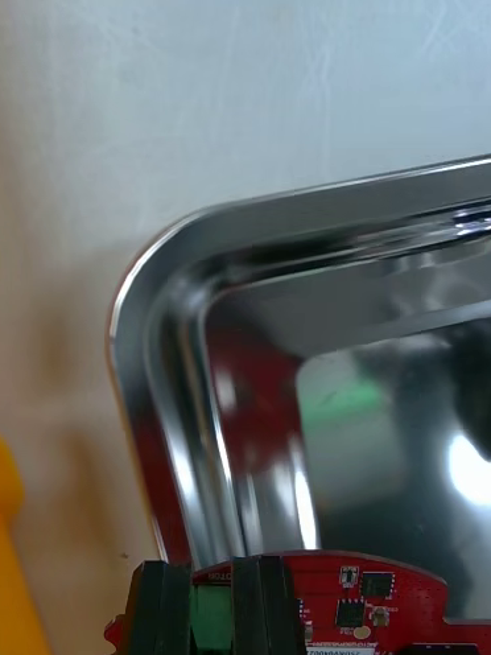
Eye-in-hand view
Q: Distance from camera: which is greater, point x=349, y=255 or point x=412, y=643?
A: Of the two, point x=349, y=255 and point x=412, y=643, the farther is point x=349, y=255.
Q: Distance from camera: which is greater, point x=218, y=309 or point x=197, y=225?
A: Of the two, point x=218, y=309 and point x=197, y=225, the farther is point x=218, y=309.
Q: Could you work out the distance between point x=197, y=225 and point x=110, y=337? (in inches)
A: The segment joining point x=197, y=225 and point x=110, y=337 has a length of 1.5 inches.
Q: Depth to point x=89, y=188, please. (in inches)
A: Looking through the camera, point x=89, y=188 is about 6.2 inches away.
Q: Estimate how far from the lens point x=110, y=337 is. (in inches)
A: In this image, the depth of point x=110, y=337 is roughly 5.5 inches.
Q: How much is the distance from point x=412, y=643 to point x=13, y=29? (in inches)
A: The Euclidean distance from point x=412, y=643 to point x=13, y=29 measures 7.3 inches.
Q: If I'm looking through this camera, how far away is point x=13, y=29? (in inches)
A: Point x=13, y=29 is at a depth of 5.6 inches.
